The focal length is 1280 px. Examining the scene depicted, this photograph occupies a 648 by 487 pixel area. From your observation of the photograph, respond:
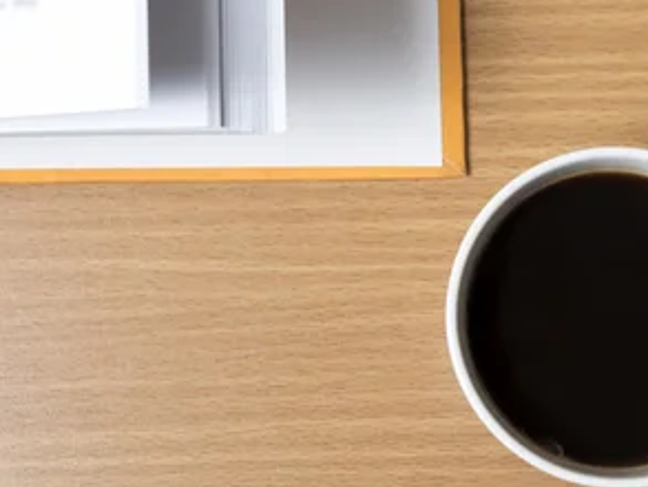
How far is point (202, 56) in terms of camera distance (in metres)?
0.40

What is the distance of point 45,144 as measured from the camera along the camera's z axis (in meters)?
0.48

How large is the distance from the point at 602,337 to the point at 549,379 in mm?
23

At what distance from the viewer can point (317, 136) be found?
0.47 meters

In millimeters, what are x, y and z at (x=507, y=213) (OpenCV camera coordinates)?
(61, -10, 420)

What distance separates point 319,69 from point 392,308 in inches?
3.6

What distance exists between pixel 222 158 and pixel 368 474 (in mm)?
126

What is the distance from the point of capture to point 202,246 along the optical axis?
47 cm

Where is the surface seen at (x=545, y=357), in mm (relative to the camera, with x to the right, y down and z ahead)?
(75, 39, 433)

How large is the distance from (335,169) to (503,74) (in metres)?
0.07

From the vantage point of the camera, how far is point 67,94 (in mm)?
381

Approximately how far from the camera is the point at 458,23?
1.50ft

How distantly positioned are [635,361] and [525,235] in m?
0.06

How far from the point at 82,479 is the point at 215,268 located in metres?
0.09

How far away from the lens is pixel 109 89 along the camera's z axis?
1.23 feet

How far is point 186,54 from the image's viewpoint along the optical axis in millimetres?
405

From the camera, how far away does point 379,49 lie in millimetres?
462

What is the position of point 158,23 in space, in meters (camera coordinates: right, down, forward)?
(-0.05, -0.07, 0.41)
